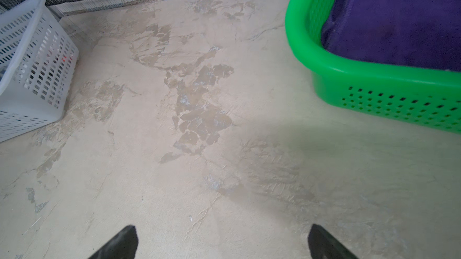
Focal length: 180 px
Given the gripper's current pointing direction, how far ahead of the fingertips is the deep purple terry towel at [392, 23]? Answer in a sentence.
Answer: The fingertips would come level with the deep purple terry towel at [392, 23] after a forward move of 0.130 m.
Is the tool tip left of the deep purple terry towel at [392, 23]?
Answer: yep
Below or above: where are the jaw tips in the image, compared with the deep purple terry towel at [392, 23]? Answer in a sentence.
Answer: In the image, the jaw tips are below the deep purple terry towel at [392, 23].
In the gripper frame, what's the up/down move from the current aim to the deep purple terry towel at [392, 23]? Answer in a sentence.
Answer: The end-effector-frame vertical offset from the gripper line to the deep purple terry towel at [392, 23] comes out to 0.102 m up.
